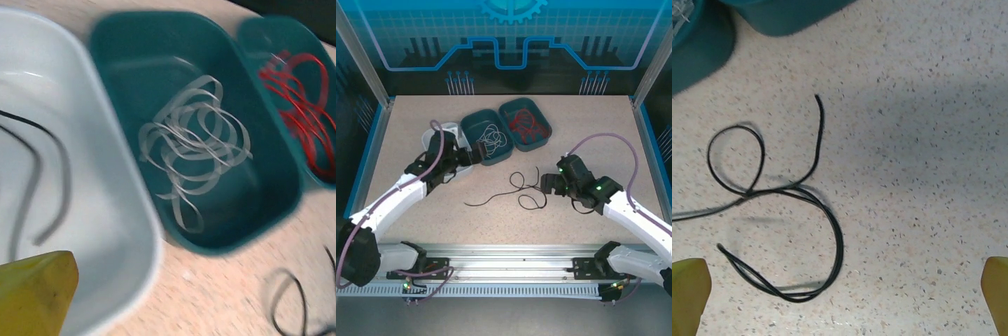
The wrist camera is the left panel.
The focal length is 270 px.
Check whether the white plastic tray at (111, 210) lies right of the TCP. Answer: Nope.
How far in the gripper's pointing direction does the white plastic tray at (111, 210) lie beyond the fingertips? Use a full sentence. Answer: The fingertips would draw even with the white plastic tray at (111, 210) after a forward move of 13.3cm.
